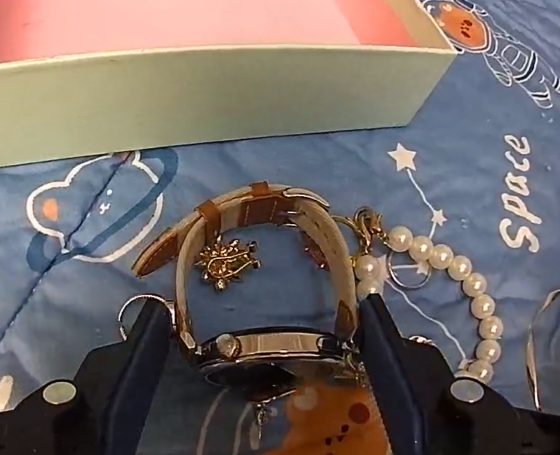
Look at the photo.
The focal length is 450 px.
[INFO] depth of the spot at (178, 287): 4.8 inches
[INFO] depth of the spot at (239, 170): 6.7 inches
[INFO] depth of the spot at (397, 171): 7.5 inches
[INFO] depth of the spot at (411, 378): 3.4 inches
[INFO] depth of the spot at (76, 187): 5.8 inches
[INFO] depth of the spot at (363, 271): 6.3 inches
